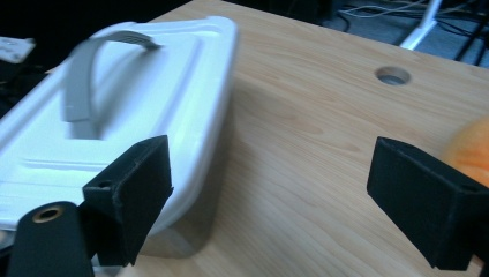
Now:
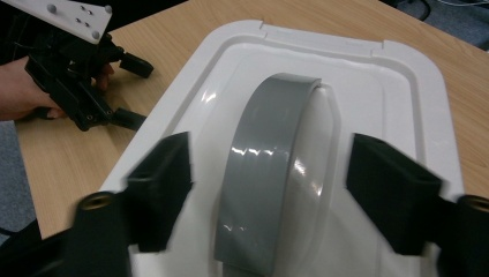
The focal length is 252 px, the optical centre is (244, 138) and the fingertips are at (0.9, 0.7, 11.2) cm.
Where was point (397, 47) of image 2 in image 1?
[215, 18]
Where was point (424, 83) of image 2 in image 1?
[224, 34]
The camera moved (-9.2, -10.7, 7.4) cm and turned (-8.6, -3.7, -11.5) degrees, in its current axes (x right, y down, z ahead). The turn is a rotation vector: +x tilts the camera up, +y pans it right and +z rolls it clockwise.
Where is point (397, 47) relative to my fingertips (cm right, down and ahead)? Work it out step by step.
Match in image 1: (215, 18)
Lens distortion: small
Corrected for the turn = (215, 18) rotated by (8.6, 3.7, 11.5) degrees = (260, -34)
Shift in x = 260 - 397 = -137 px
Pixels from centre = 260 - 244 = 16 px
Depth = (focal length * move right - pixels from centre * move ahead) / shift = (252 * (-9.2) - 16 * 7.4) / (-137) = (-2318.4 - 118.4) / (-137) = -2436.8 / (-137) = 17.8 cm
Right of the camera ≈ 11.0 cm
Down from the camera ≈ -6.5 cm
Offset = (right, down, depth) - fingertips = (11.0, -6.5, 17.8) - (0.9, 0.7, 11.2) = (10.1, -7.2, 6.6) cm
Between the fingers? no
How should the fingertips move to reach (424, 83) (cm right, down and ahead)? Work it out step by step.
Match in image 1: (224, 34)
Lens distortion: small
Corrected for the turn = (224, 34) rotated by (8.6, 3.7, 11.5) degrees = (266, -14)
Shift in x = 266 - 424 = -158 px
Pixels from centre = 266 - 244 = 22 px
Depth = (focal length * move right - pixels from centre * move ahead) / shift = (252 * (-9.2) - 22 * 7.4) / (-158) = (-2318.4 - 162.8) / (-158) = -2481.2 / (-158) = 15.7 cm
Right of the camera ≈ 11.4 cm
Down from the camera ≈ -3.4 cm
Offset = (right, down, depth) - fingertips = (11.4, -3.4, 15.7) - (0.9, 0.7, 11.2) = (10.5, -4.1, 4.5) cm
Between the fingers? no
